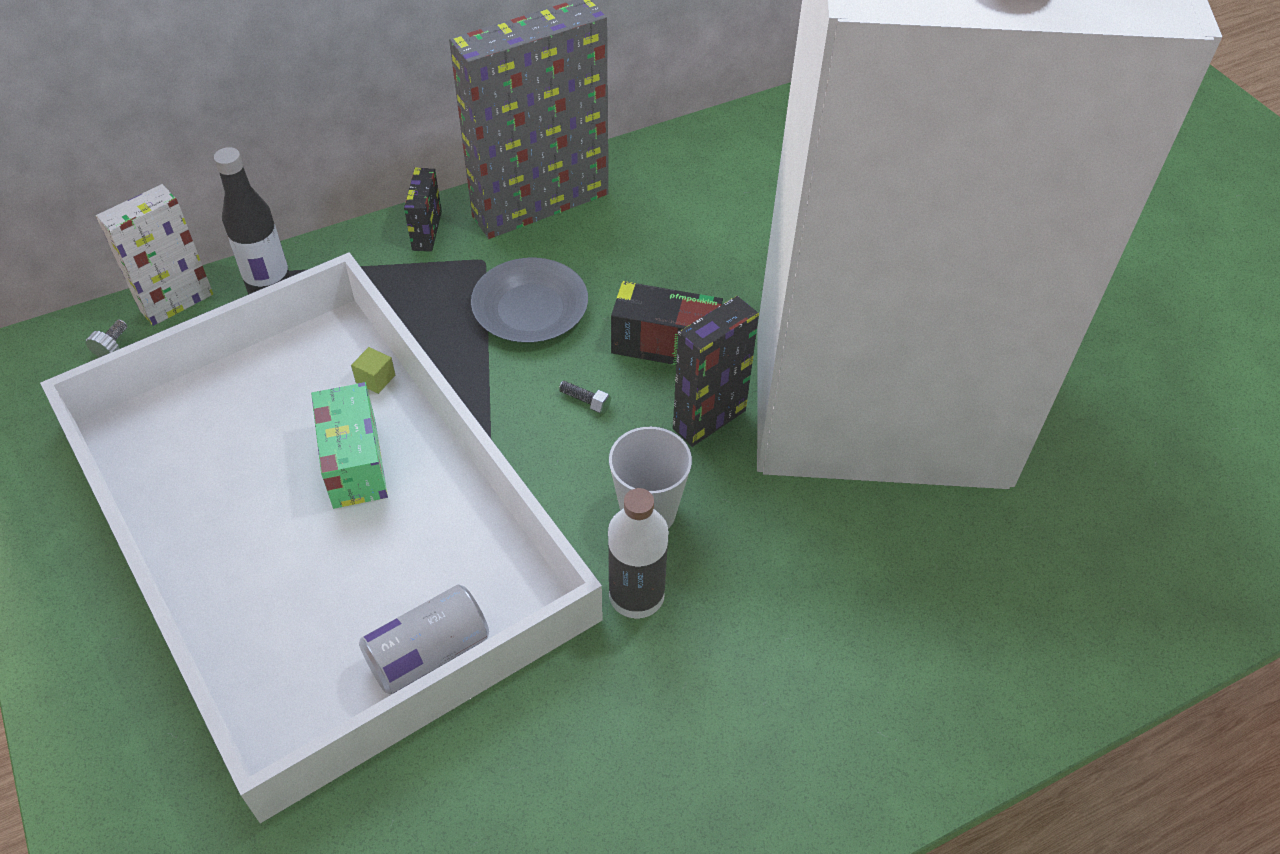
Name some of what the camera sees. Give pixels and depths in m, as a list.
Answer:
- bolt (106, 340): 1.493 m
- can (424, 638): 1.206 m

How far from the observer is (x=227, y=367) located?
1507 millimetres

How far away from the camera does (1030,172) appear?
3.410 ft

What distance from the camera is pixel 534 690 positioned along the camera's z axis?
1.244 m

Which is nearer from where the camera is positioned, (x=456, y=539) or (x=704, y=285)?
(x=456, y=539)

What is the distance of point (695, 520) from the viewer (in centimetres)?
137.8

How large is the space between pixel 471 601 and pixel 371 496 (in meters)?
0.225

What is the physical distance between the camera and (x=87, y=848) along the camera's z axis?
3.729 ft

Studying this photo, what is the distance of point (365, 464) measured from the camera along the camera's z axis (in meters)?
1.329

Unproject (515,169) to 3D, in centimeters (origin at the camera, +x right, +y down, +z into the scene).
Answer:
(-16.9, -34.9, 159.7)

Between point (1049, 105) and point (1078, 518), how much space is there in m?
0.579

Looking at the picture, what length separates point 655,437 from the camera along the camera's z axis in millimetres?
1336

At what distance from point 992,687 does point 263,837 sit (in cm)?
75.8

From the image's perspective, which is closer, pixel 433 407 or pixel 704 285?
pixel 433 407

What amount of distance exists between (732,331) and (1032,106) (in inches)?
17.21

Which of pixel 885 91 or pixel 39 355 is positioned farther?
pixel 39 355

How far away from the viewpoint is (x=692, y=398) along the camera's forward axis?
4.515 ft

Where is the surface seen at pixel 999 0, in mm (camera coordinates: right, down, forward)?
(291, -346, 955)
